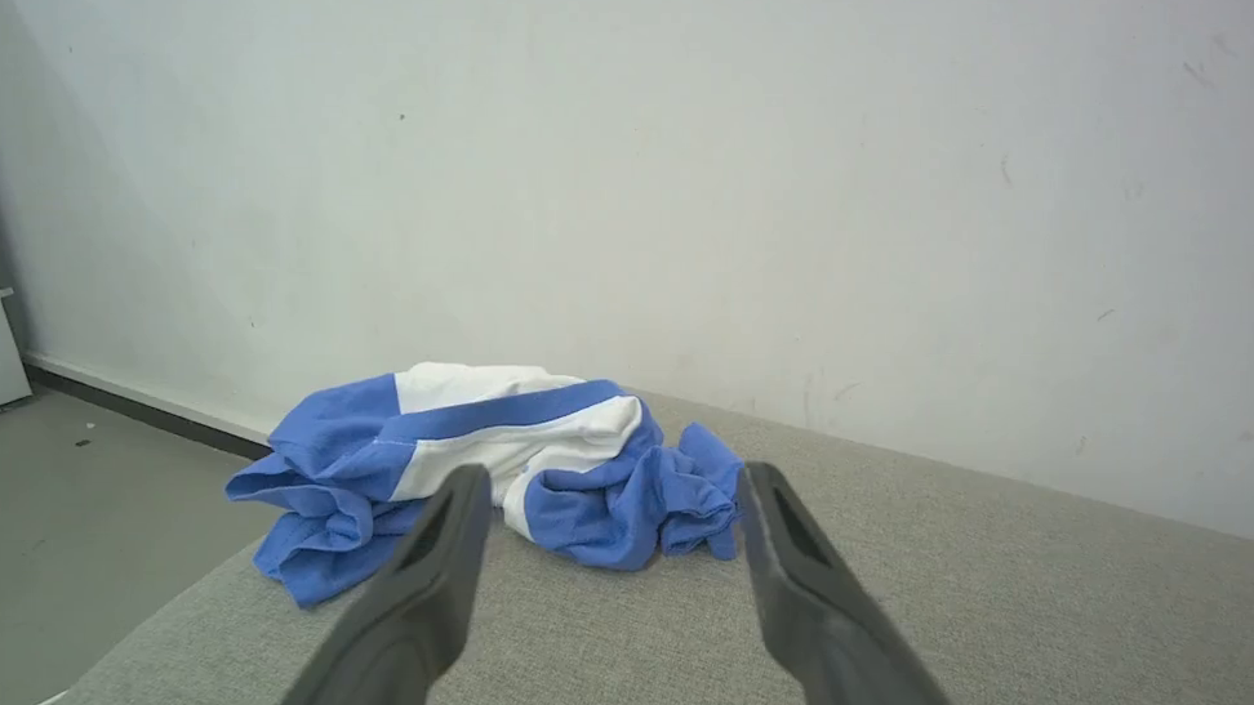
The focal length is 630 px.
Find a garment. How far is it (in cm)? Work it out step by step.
Position in the image: (604, 494)
Endpoints: (233, 500), (724, 444)
Apparent size = √((724 − 233)² + (500 − 444)²) = 494 px
Real size ≈ 29.9 cm
Depth = focal length × real size ÷ apparent size = 630 × 29.9 ÷ 494 = 38.1 cm
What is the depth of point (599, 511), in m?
0.359
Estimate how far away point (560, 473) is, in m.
0.353
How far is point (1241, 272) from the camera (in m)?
0.510
